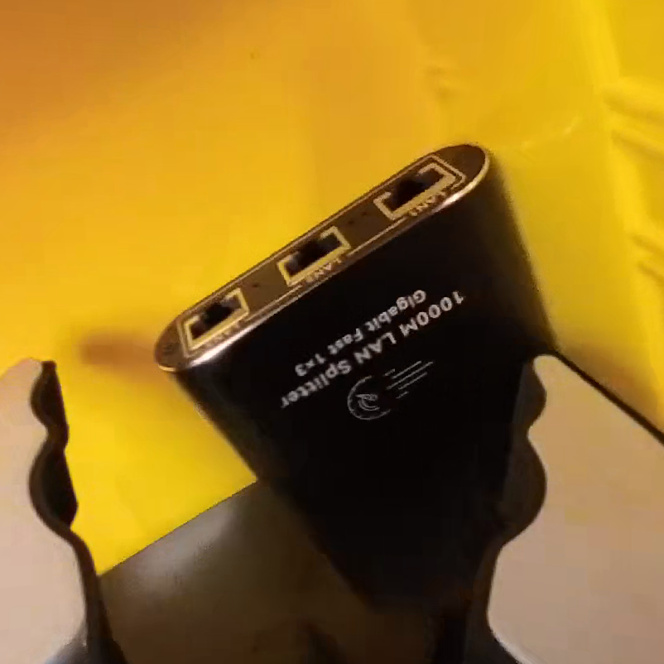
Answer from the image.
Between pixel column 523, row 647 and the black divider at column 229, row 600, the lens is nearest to pixel column 523, row 647.
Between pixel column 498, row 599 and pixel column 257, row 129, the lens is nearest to pixel column 498, row 599.
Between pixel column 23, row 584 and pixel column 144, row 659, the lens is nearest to pixel column 23, row 584.
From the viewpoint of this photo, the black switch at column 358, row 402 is 14.2 centimetres away.
